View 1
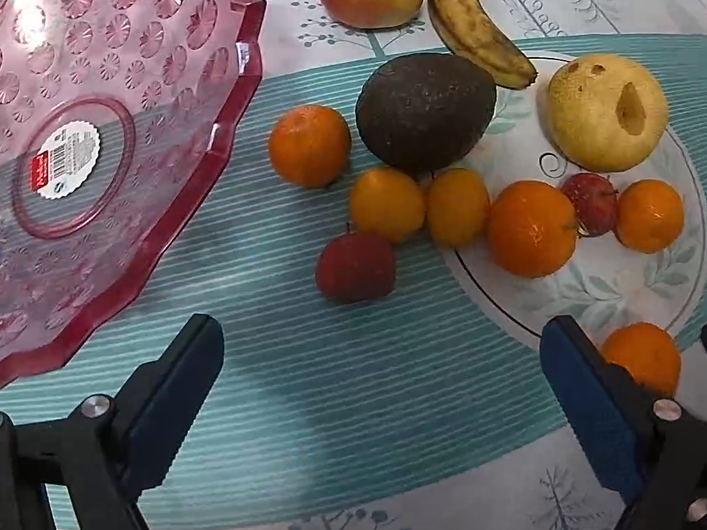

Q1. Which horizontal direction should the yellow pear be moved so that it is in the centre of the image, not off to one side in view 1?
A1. Left

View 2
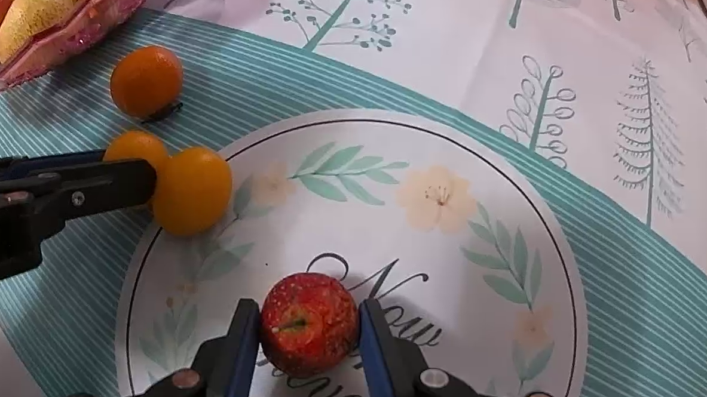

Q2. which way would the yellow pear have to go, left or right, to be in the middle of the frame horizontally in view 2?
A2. Right

